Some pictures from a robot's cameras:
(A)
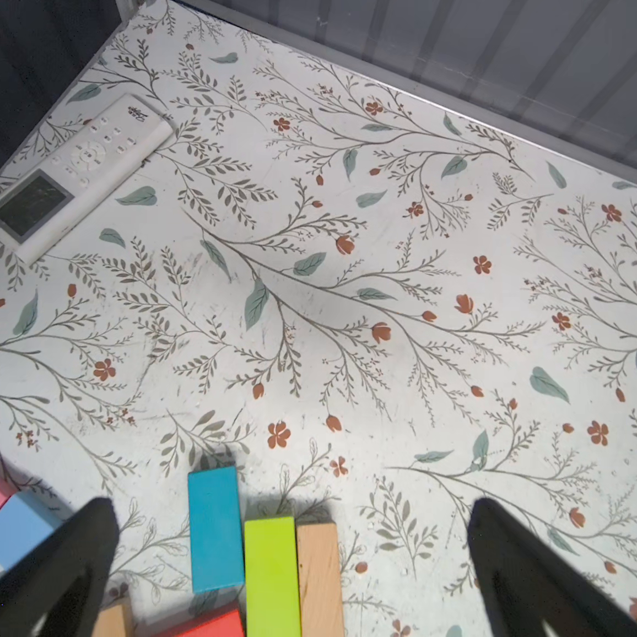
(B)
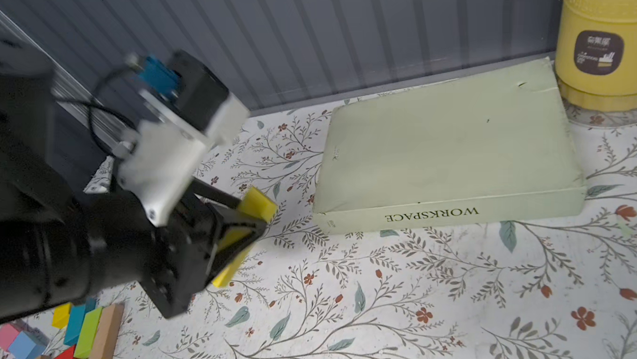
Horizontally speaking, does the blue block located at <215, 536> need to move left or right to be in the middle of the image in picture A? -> right
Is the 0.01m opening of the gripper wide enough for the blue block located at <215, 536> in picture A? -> no
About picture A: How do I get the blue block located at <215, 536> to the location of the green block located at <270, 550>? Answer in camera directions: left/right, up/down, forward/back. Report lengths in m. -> right 0.032m; down 0.009m; forward 0.002m
